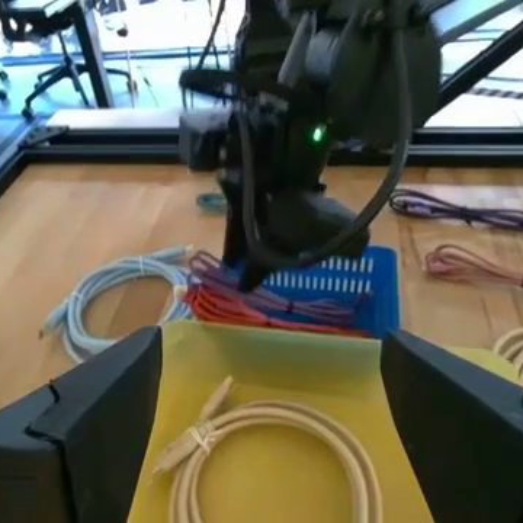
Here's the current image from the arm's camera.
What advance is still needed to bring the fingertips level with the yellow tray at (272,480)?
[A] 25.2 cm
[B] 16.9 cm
B

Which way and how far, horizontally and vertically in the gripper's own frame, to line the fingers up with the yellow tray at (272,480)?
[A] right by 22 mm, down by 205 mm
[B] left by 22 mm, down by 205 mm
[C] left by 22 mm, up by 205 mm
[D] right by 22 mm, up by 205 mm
A

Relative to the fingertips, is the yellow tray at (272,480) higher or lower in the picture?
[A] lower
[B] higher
A

